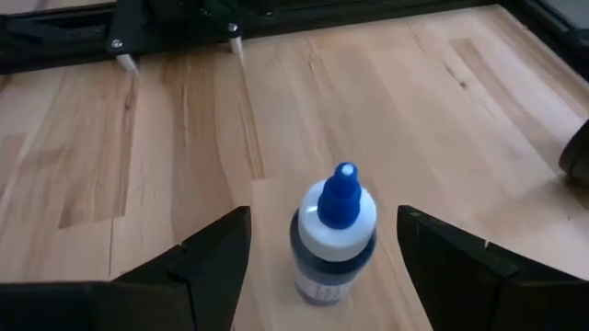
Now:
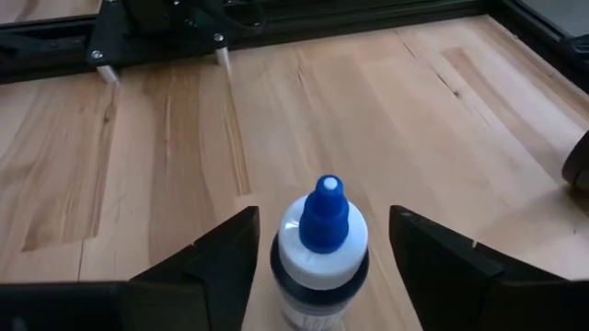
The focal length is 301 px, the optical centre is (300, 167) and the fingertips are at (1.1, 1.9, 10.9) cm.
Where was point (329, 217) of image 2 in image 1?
[344, 198]
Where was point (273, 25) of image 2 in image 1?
[286, 14]
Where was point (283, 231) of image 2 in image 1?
[303, 208]
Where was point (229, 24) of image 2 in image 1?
[243, 13]
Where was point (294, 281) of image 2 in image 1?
[310, 253]
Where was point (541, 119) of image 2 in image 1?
[543, 110]
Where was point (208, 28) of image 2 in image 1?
[222, 18]
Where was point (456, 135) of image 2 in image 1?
[461, 125]
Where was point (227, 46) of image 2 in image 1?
[241, 35]
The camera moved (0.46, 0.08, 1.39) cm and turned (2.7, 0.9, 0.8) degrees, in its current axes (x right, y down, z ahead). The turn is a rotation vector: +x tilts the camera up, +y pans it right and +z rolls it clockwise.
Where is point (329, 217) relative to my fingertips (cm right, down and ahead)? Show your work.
In image 1: (344, 198)
Lens distortion: small
With the camera's turn undone = (344, 198) rotated by (-2.7, -0.9, -0.8) degrees = (340, 212)
Shift in x = 340 - 329 = 11 px
Pixels from centre = 340 - 300 = 40 px
Depth = (focal length * move right - pixels from centre * move ahead) / shift = (301 * 0.46 - 40 * 1.39) / 11 = (138.46 - 55.6) / 11 = 82.86 / 11 = 7.5 cm
Right of the camera = (x - centre x) * depth / focal length = (329 - 300) * 7.5 / 301 = 0.7 cm
Down from the camera = (y - centre y) * depth / focal length = (217 - 167) * 7.5 / 301 = 1.2 cm
From the fingertips = (right, down, depth) - fingertips = (0.7, 1.2, 7.5) - (1.1, 1.9, 10.9) = (-0.4, -0.7, -3.4) cm
Would the fingertips close on that exact spot? maybe
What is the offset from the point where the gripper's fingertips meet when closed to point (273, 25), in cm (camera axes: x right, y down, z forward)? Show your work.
In image 1: (286, 14)
Lens distortion: small
With the camera's turn undone = (286, 14) rotated by (-2.7, -0.9, -0.8) degrees = (280, 32)
Shift in x = 280 - 273 = 7 px, too small to triangulate
Depth by eye ~ 31.1 cm
Right of the camera = (x - centre x) * depth / focal length = (273 - 300) * 31.1 / 301 = -2.8 cm
Down from the camera = (y - centre y) * depth / focal length = (25 - 167) * 31.1 / 301 = -14.7 cm
From the fingertips = (right, down, depth) - fingertips = (-2.8, -14.7, 31.1) - (1.1, 1.9, 10.9) = (-3.9, -16.6, 20.2) cm
Would the fingertips close on that exact spot? no
